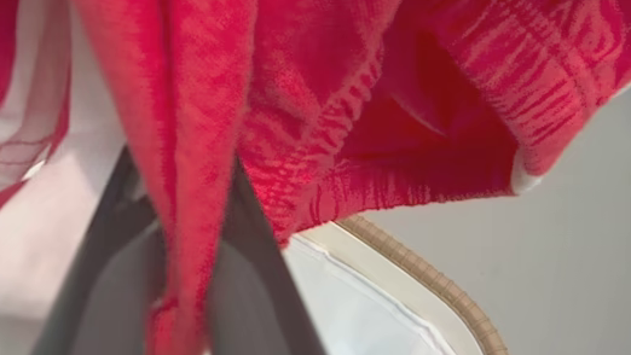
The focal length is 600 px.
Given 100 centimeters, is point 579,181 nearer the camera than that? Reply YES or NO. YES.
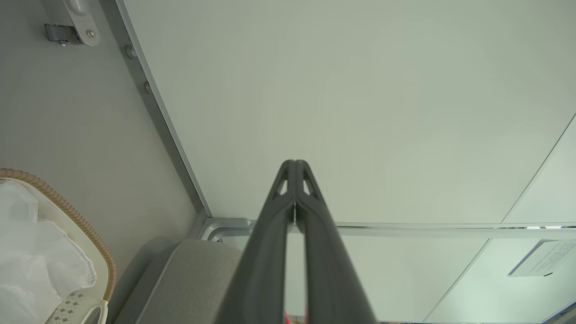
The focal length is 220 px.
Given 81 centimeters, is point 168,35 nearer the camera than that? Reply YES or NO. YES.
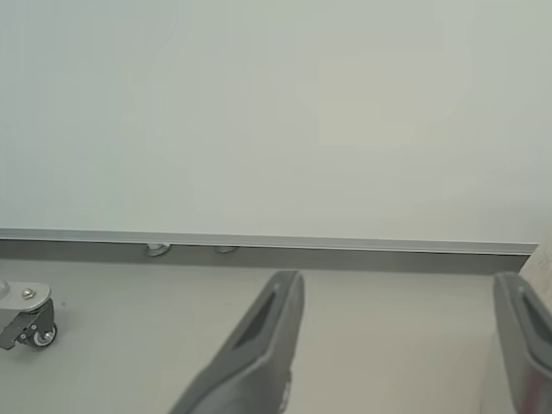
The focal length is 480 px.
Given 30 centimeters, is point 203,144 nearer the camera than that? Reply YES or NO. NO.
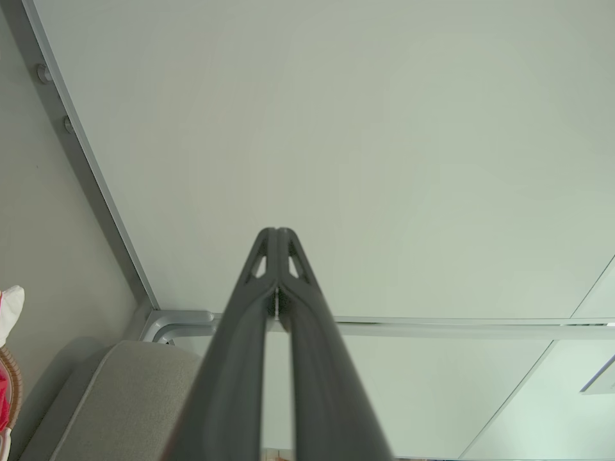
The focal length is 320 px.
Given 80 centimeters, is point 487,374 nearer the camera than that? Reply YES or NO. NO.
